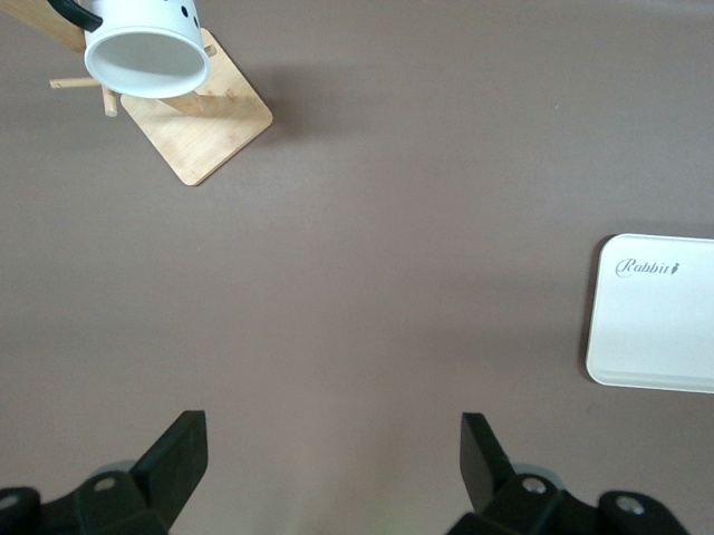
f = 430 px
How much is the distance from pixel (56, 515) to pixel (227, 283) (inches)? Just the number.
22

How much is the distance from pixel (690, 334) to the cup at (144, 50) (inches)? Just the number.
30

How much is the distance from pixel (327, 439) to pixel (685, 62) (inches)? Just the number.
29

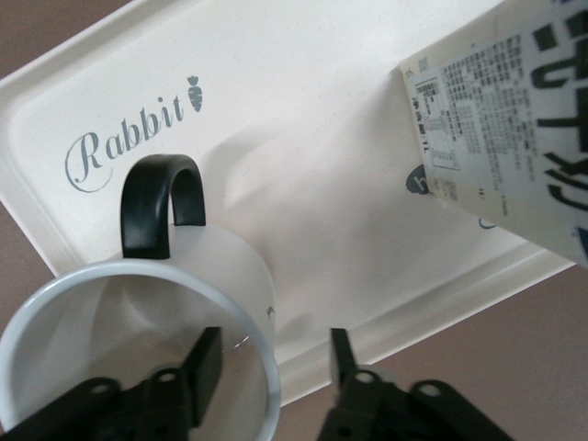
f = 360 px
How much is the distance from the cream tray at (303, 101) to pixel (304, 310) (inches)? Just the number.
5

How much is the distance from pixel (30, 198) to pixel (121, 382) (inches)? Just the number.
4

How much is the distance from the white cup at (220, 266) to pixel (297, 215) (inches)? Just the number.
3

